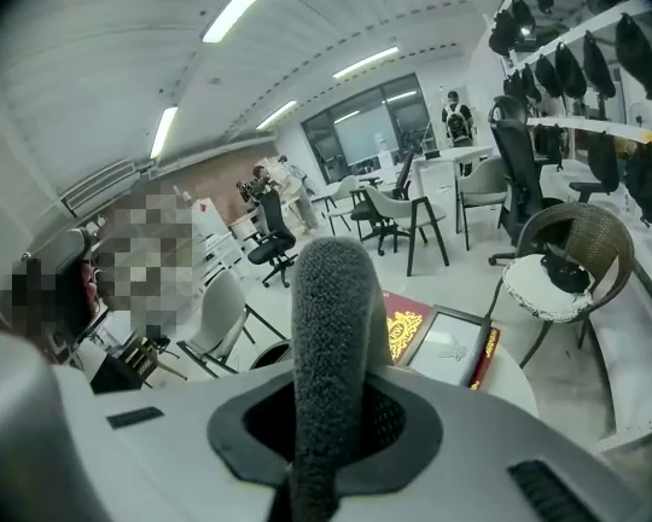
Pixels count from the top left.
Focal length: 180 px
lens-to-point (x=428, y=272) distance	1.4 metres
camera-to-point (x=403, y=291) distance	1.3 metres
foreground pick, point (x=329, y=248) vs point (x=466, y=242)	point (x=329, y=248)
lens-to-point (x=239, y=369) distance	1.3 metres
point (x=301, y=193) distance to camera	3.1 metres
